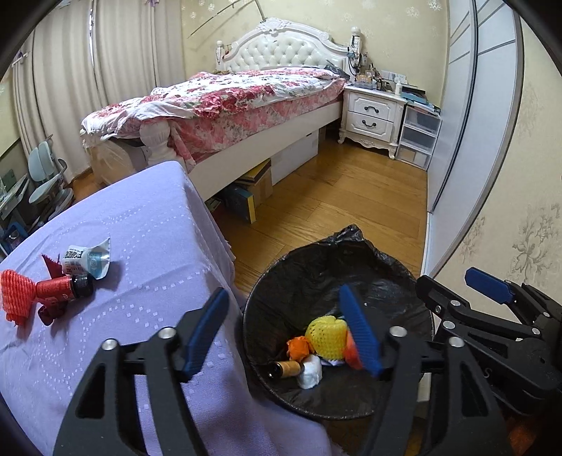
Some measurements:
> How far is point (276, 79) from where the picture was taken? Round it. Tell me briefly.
Estimated at 1.00 metres.
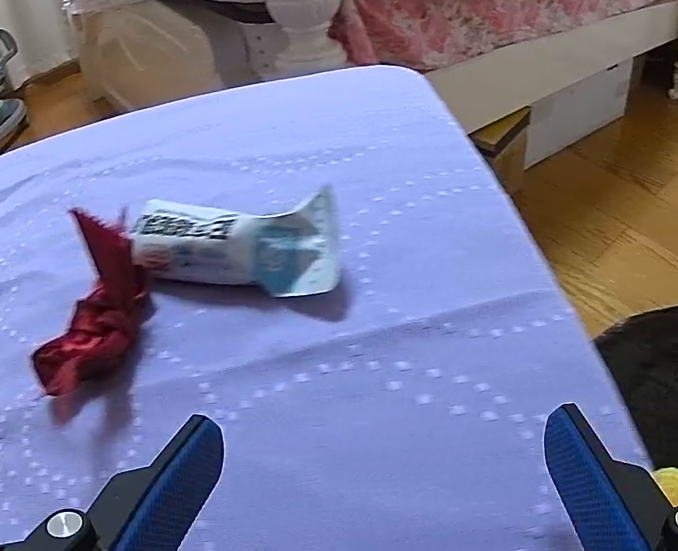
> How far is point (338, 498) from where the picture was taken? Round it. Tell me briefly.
Estimated at 0.14 metres.
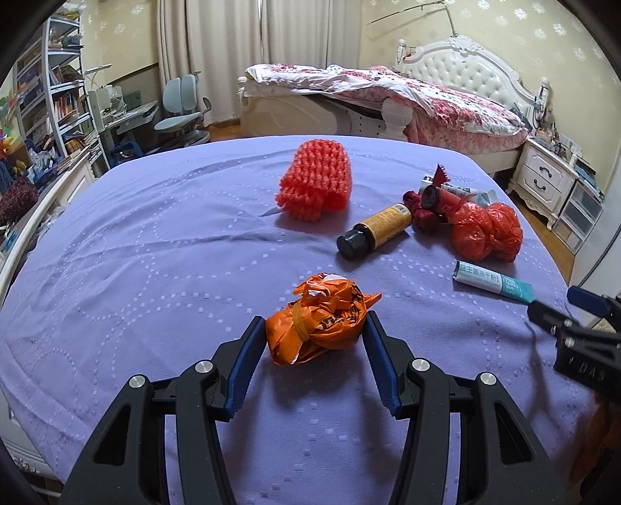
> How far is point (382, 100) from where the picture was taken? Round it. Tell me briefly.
Estimated at 0.55 metres.
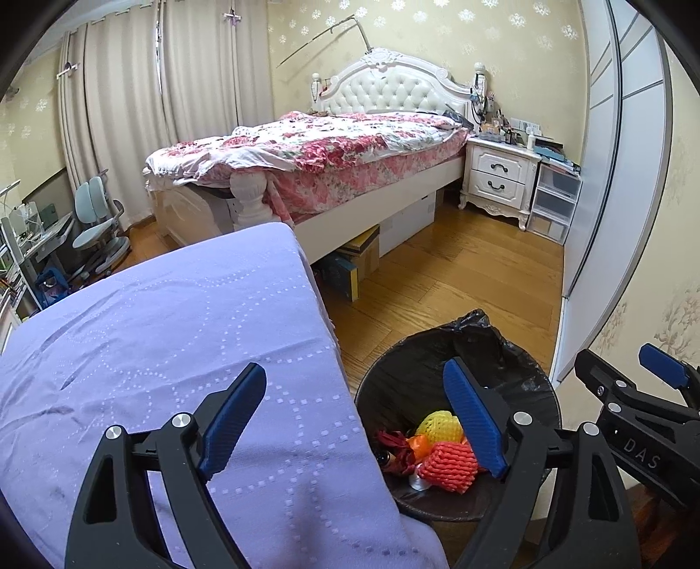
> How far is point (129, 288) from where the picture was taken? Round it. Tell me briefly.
Estimated at 0.29 metres.
